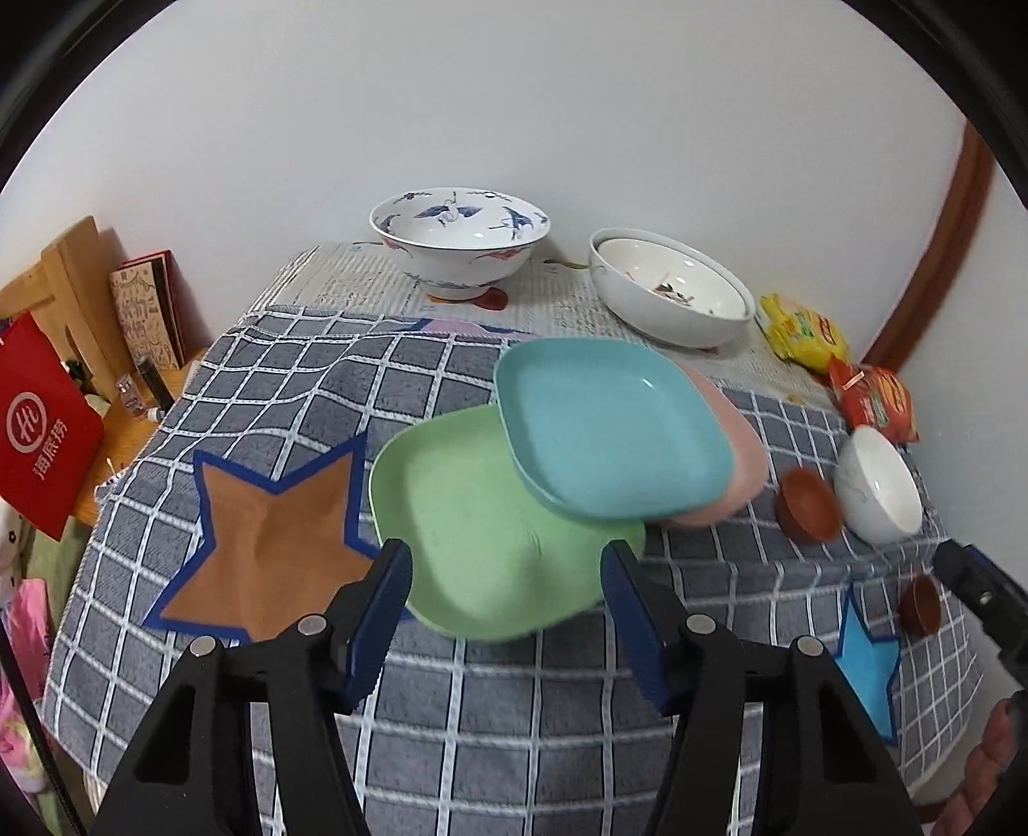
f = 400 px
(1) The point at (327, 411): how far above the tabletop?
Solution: Around 1.7cm.
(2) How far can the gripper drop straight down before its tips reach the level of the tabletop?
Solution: Around 8.9cm.
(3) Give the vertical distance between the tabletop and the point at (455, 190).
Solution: Around 8.1cm.
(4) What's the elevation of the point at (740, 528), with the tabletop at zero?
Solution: Around 0.0cm.
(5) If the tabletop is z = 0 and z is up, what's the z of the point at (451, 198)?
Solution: Around 7.1cm.
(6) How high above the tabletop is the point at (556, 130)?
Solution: Around 17.2cm.
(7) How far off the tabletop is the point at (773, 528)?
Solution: Around 0.0cm.
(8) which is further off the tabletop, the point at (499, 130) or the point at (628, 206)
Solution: The point at (499, 130).
